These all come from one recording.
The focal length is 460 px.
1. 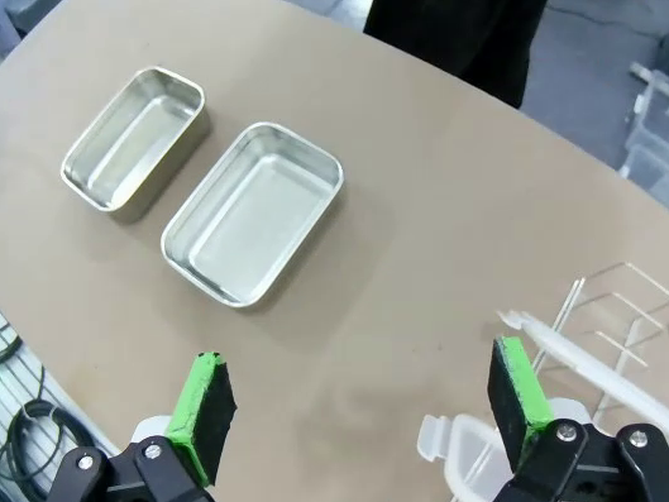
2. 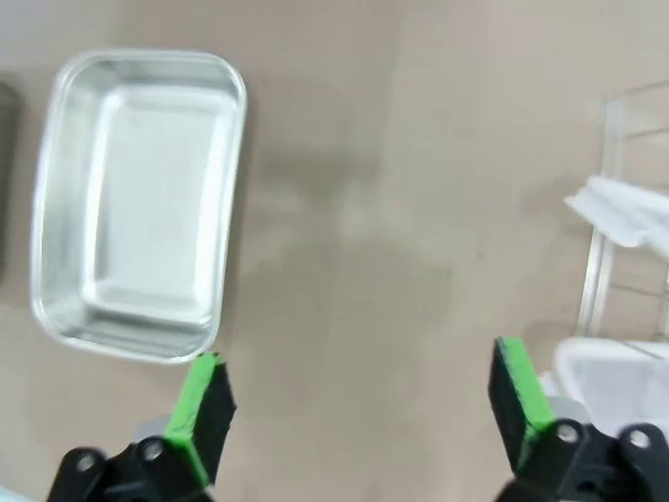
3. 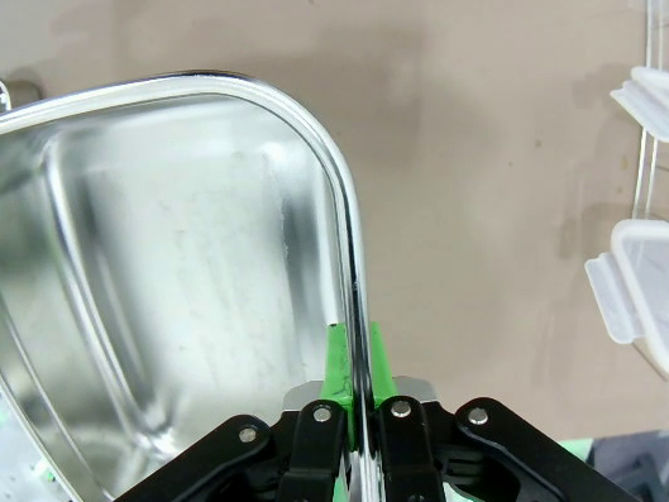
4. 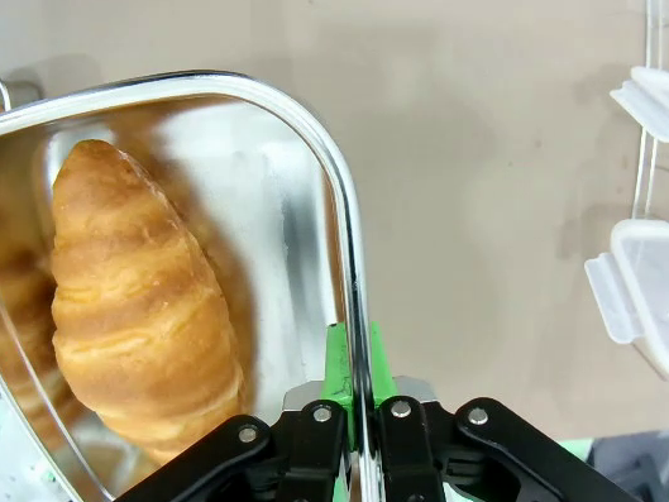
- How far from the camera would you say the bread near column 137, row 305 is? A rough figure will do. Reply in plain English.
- The camera is 5 inches from the bread near column 137, row 305.
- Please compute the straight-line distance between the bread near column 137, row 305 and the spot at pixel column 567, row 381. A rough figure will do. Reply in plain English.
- Close to 15 inches.
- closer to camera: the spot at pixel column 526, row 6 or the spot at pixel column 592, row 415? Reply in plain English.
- The spot at pixel column 526, row 6, it seems.
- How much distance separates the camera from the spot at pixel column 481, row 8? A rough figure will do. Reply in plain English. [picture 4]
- 11 inches from the camera.
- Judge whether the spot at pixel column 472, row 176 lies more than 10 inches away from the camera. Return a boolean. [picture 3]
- true
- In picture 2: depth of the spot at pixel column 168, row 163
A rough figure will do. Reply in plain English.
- Maybe 12 inches.
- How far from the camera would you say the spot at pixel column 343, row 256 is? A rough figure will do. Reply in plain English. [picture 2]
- That's 12 inches.
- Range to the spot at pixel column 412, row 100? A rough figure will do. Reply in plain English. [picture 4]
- Estimated at 12 inches.
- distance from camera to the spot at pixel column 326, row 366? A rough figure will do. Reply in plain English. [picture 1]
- Close to 18 inches.
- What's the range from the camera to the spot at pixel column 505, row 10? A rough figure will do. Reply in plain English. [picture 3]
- I'd estimate 11 inches.
